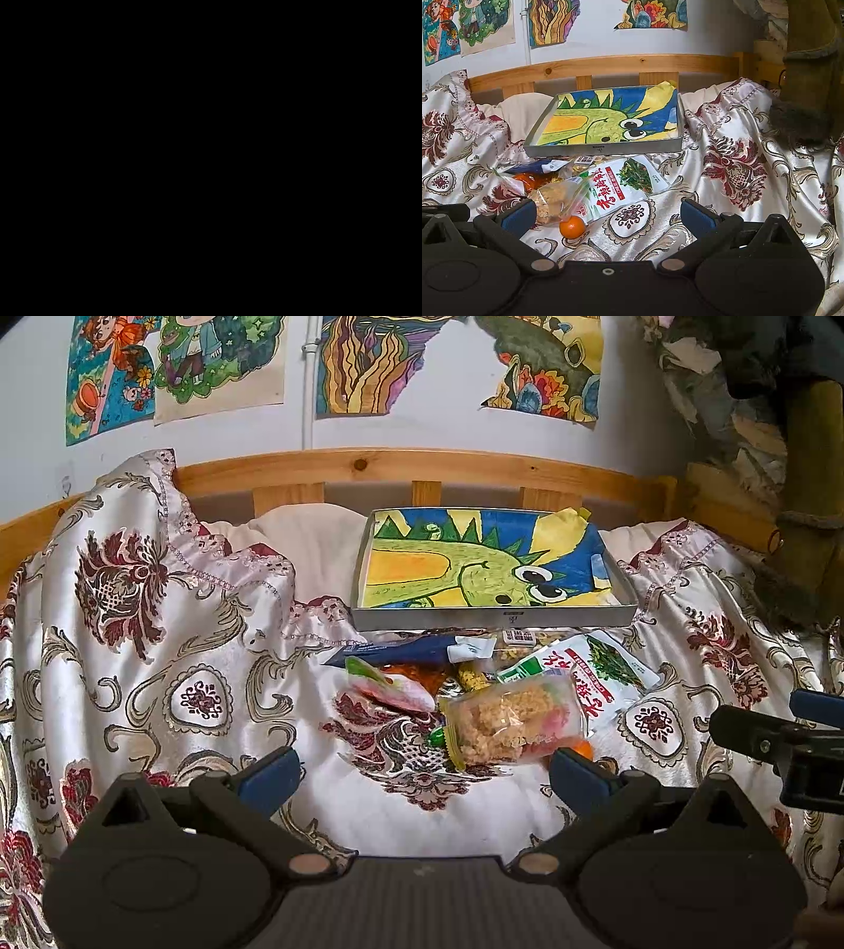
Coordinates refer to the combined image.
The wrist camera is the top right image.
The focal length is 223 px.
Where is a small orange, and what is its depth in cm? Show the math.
Position in the image: (572, 227)
Endpoints: (561, 235), (584, 221)
Size in the image = √((584 − 561)² + (235 − 221)²) = 27 px
True size ≈ 3.4 cm
Distance = focal length × true size / size in the image = 223 × 3.4 / 27 = 28.1 cm
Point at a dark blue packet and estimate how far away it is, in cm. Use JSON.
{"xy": [530, 166], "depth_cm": 40.1}
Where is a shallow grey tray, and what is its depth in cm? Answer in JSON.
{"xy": [602, 148], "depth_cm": 44.4}
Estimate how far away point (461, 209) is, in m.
0.157
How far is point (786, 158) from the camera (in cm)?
26.5
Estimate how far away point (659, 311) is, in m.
0.039
